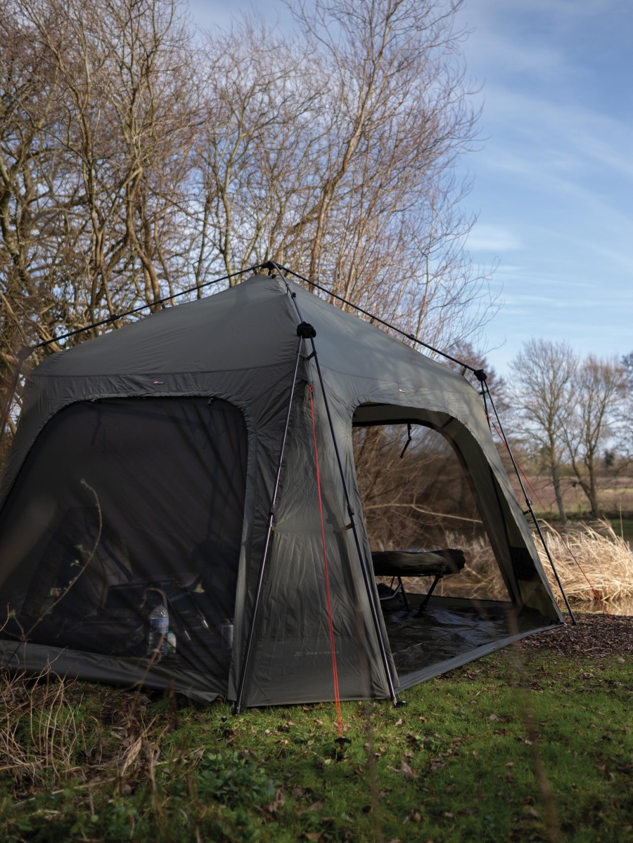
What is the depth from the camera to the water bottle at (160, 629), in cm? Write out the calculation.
Edge pixels: (161, 601), (160, 657)
True size parallel to the image plane ≈ 28.6 cm
Size in the image = sqrt((161 - 160)^2 + (657 - 601)^2) = 56 px
Focal length ≈ 780 px
Distance = focal length * true size / size in the image = 780 * 28.6 / 56 = 398.4 cm
